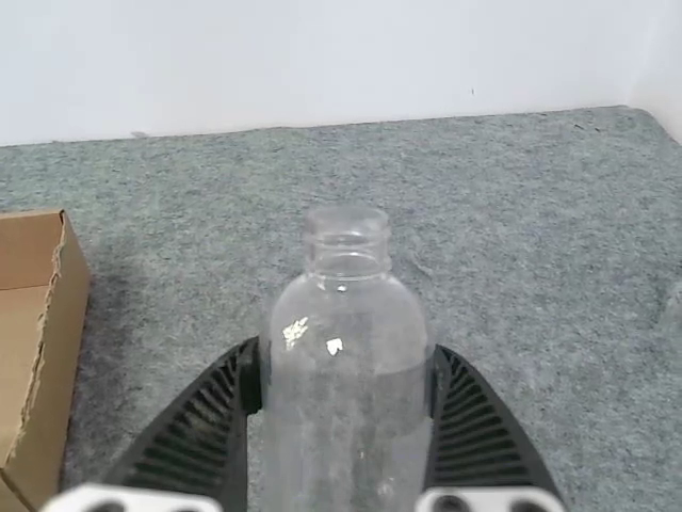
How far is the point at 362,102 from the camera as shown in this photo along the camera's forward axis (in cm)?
43.1

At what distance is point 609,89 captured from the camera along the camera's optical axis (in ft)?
1.583

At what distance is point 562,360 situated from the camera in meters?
0.268

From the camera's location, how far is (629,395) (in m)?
0.255

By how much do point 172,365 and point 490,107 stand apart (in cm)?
37.1

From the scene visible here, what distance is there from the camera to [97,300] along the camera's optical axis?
27.8 cm

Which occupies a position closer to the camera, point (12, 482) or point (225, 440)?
point (225, 440)

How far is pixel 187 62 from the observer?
0.378 meters

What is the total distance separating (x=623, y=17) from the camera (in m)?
0.433

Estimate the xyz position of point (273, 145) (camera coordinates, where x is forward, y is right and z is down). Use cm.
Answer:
(40.4, -6.5, -9.4)

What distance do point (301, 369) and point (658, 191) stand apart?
1.255 feet

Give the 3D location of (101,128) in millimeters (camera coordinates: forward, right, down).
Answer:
(398, -206, -106)

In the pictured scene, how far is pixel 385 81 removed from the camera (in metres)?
0.422

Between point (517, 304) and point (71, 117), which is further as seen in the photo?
point (71, 117)

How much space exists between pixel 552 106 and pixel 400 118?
159 mm

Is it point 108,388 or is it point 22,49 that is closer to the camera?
point 108,388

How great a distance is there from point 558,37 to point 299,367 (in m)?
0.431
